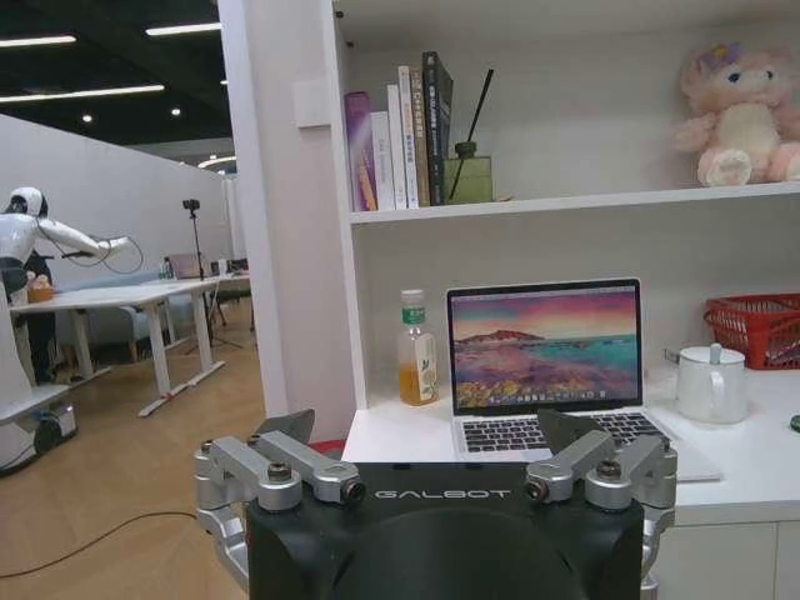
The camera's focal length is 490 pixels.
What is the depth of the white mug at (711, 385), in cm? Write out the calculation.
Actual size ≈ 11.5 cm
Edges: (711, 345), (711, 424)
Size in the image = 424 - 345 = 79 px
Depth = focal length * actual size / size in the image = 490 * 11.5 / 79 = 71.3 cm
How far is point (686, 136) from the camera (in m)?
0.918
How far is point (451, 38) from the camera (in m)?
0.950
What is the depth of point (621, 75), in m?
0.997
